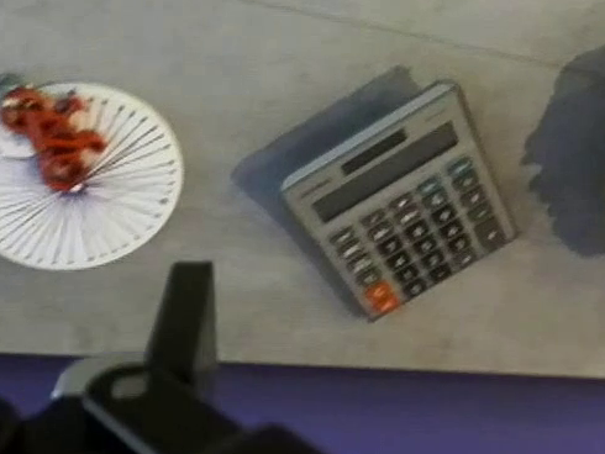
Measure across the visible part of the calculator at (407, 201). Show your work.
Physical size ≈ 10.1 cm
Edges: (322, 256), (482, 155)
Apparent size = √((482 - 322)² + (256 - 155)²) = 189 px
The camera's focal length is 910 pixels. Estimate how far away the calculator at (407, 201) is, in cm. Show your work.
Distance from the camera = focal length · physical size / apparent size = 910 · 10.1 / 189 = 48.6 cm
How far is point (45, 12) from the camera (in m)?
0.389
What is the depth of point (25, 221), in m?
0.436
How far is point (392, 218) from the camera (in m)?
0.489
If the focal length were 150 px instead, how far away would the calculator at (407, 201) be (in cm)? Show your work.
Distance from the camera = focal length · physical size / apparent size = 150 · 10.1 / 189 = 8.0 cm
